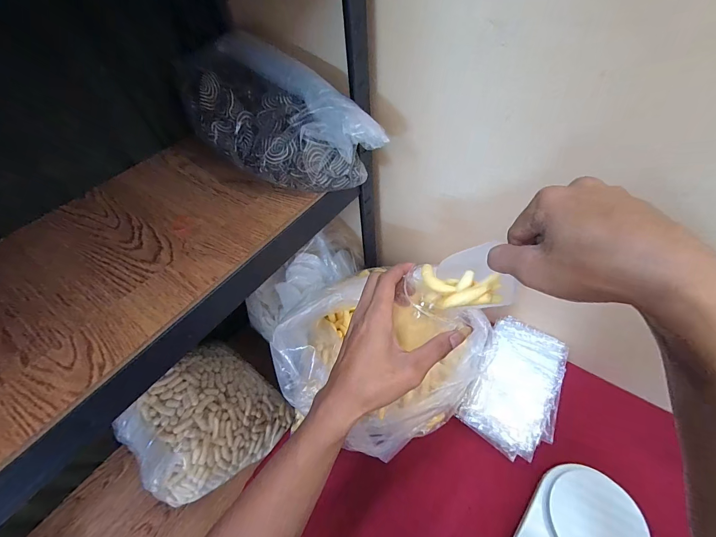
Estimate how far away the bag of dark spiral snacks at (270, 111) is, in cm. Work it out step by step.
Edge pixels: (190, 54), (363, 184)
Real size ≈ 29.1 cm
Size in the image = √((363 - 190)² + (184 - 54)²) = 216 px
Focal length ≈ 320 px
Depth = focal length · real size / size in the image = 320 · 29.1 / 216 = 43.1 cm
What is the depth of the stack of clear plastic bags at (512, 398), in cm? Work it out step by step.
Edge pixels: (545, 333), (496, 449)
Real size ≈ 19.8 cm
Size in the image = √((545 - 496)² + (449 - 333)²) = 126 px
Depth = focal length · real size / size in the image = 320 · 19.8 / 126 = 50.3 cm
